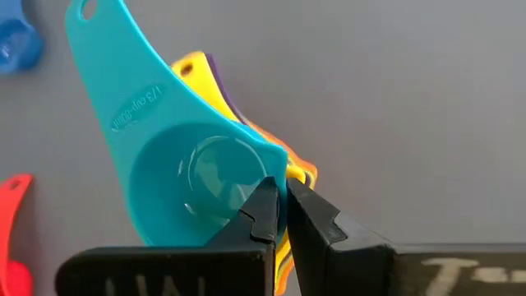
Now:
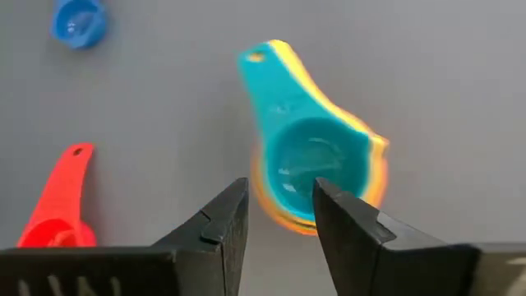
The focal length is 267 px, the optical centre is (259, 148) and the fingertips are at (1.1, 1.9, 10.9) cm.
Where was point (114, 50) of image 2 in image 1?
[50, 72]
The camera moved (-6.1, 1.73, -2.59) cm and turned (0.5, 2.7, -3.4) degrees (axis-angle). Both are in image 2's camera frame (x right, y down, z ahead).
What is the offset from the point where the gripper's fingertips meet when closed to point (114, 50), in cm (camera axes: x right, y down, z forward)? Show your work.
Match in image 1: (50, 72)
Lens distortion: small
Corrected for the turn = (50, 72) rotated by (-0.5, -2.7, 3.4) degrees = (35, 59)
Shift in x = 35 - 114 = -79 px
Pixels from centre = 35 - 259 = -224 px
Depth = (focal length * move right - pixels from centre * move ahead) / shift = (267 * (-6.1) - (-224) * (-2.59)) / (-79) = (-1628.7 - 580.16) / (-79) = -2208.86 / (-79) = 28.0 cm
Right of the camera ~ -15.4 cm
Down from the camera ~ -10.4 cm
Offset = (right, down, depth) - fingertips = (-15.4, -10.4, 28.0) - (1.1, 1.9, 10.9) = (-16.5, -12.3, 17.1) cm
Is that point where the fingertips would close? no
